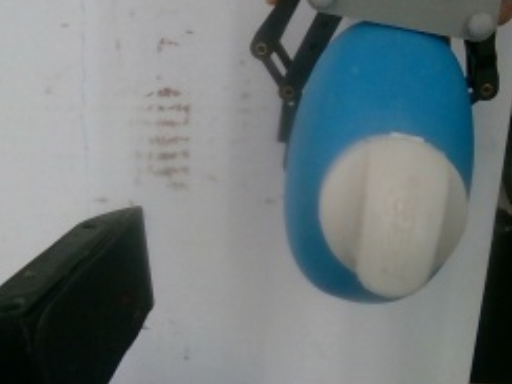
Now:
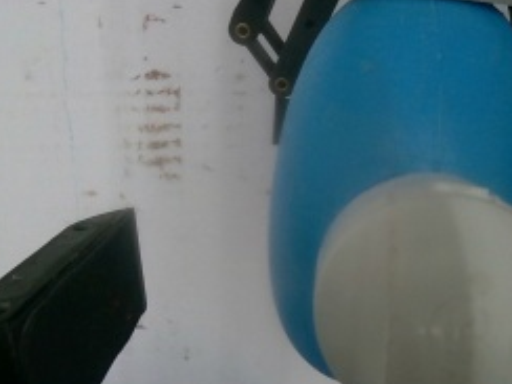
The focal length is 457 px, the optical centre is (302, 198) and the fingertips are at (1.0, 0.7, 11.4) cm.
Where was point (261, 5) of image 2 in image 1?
[275, 30]
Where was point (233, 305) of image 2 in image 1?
[233, 306]
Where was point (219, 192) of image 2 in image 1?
[223, 200]
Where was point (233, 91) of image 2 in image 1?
[238, 108]
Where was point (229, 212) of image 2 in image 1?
[232, 219]
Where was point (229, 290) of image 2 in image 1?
[230, 292]
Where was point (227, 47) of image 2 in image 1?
[235, 69]
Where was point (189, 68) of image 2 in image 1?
[199, 87]
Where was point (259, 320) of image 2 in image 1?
[256, 320]
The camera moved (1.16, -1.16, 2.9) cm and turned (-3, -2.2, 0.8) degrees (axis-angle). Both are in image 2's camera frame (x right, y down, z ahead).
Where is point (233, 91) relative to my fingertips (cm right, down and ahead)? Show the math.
Match in image 1: (238, 108)
Lens distortion: small
Corrected for the turn = (238, 108) rotated by (3, 2.2, -0.8) degrees = (254, 84)
Disparity in x = 254 − 233 = 21 px
Pixels from centre = 254 − 302 = -48 px
Depth = (focal length × move right − pixels from centre × move ahead) ÷ disparity = (457 × 1.16 − (-48) × 2.9) ÷ 21 = (530.12 − (-139.2)) ÷ 21 = 669.32 ÷ 21 = 31.9 cm
Right of the camera = (x − centre x) × depth ÷ focal length = (233 − 302) × 31.9 ÷ 457 = -4.8 cm
Down from the camera = (y − centre y) × depth ÷ focal length = (91 − 198) × 31.9 ÷ 457 = -7.5 cm
From the fingertips = (right, down, depth) − fingertips = (-4.8, -7.5, 31.9) − (1.0, 0.7, 11.4) = (-5.8, -8.2, 20.5) cm
Between the fingers? no
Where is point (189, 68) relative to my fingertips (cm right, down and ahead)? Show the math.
Match in image 1: (199, 87)
Lens distortion: small
Corrected for the turn = (199, 87) rotated by (3, 2.2, -0.8) degrees = (214, 64)
Disparity in x = 214 − 189 = 25 px
Pixels from centre = 214 − 302 = -88 px
Depth = (focal length × move right − pixels from centre × move ahead) ÷ disparity = (457 × 1.16 − (-88) × 2.9) ÷ 25 = (530.12 − (-255.2)) ÷ 25 = 785.32 ÷ 25 = 31.4 cm
Right of the camera = (x − centre x) × depth ÷ focal length = (189 − 302) × 31.4 ÷ 457 = -7.8 cm
Down from the camera = (y − centre y) × depth ÷ focal length = (68 − 198) × 31.4 ÷ 457 = -8.9 cm
From the fingertips = (right, down, depth) − fingertips = (-7.8, -8.9, 31.4) − (1.0, 0.7, 11.4) = (-8.8, -9.6, 20.0) cm
Between the fingers? no
